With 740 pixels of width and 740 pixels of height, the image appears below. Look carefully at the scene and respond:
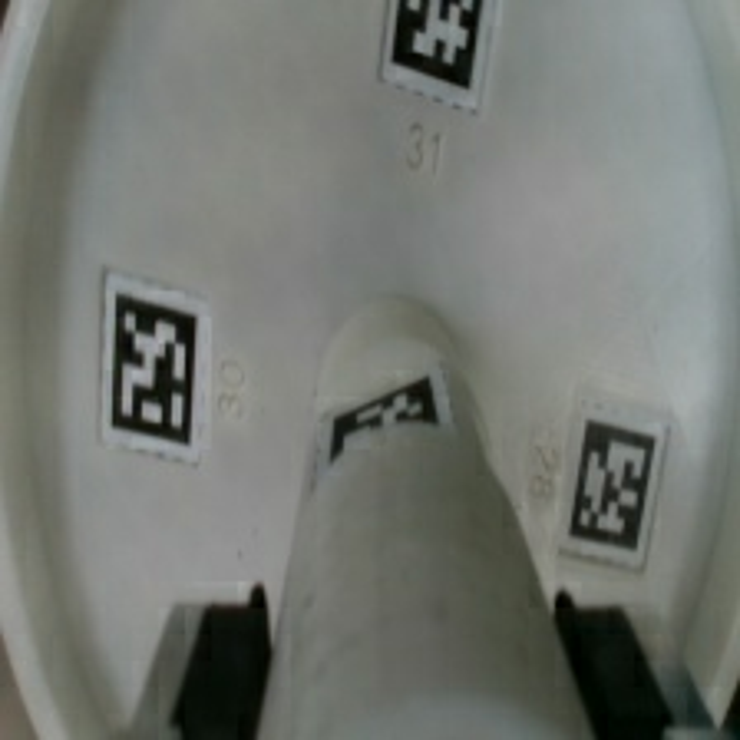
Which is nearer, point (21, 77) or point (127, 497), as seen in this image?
point (21, 77)

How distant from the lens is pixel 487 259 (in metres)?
0.140

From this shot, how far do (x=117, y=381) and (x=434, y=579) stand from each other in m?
0.107

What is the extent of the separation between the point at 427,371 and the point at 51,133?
97mm

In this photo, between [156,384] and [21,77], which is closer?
[21,77]

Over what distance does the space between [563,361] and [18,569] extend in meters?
0.148

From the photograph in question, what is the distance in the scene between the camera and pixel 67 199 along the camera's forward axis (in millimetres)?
131

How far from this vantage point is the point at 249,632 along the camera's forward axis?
80 millimetres

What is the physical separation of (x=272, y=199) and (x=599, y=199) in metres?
0.086

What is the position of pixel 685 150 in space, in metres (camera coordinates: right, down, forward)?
(0.081, -0.032, 0.137)

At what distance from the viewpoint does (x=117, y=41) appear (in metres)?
0.126

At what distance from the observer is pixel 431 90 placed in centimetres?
13.2

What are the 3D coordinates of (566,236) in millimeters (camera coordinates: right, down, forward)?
(51, -19, 140)

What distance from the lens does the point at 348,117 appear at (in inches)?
5.21

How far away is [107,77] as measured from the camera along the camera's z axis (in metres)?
0.127

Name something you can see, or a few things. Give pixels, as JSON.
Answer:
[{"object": "post", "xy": [404, 546]}]

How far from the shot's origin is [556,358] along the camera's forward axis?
0.145 metres
